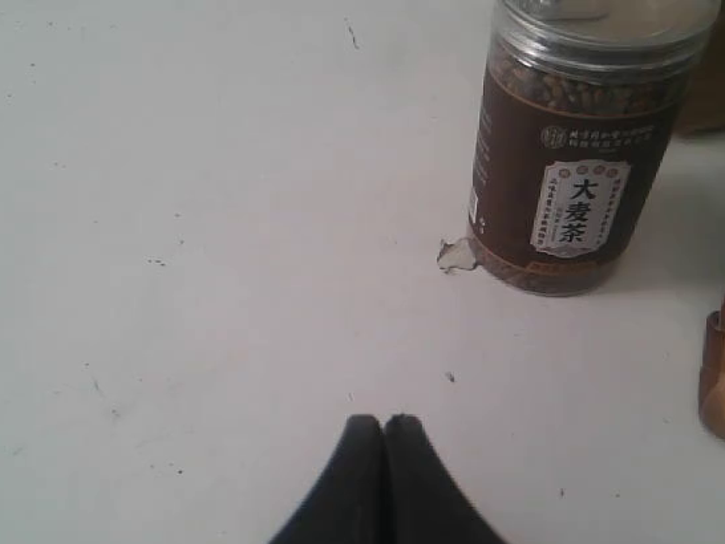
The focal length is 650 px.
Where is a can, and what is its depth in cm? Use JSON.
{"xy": [568, 159], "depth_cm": 23.6}
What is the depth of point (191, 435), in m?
0.248
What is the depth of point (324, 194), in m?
0.344
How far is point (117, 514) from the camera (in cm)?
22.8
